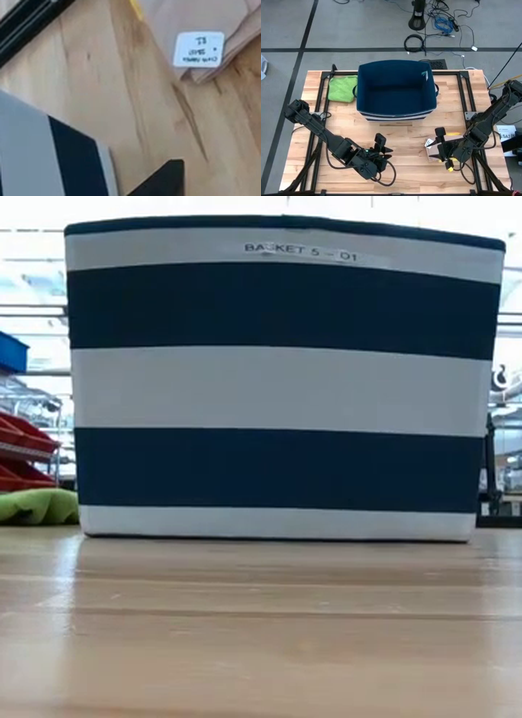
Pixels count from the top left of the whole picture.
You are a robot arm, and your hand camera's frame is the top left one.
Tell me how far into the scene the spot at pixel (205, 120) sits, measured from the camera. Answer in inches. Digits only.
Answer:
15.2
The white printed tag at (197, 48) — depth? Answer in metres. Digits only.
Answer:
0.388
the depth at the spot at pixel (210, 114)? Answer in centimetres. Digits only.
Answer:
38.2
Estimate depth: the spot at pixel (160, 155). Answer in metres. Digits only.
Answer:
0.410
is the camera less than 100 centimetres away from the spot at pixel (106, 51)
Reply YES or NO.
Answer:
YES
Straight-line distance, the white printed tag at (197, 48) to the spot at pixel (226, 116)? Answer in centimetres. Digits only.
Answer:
7.0
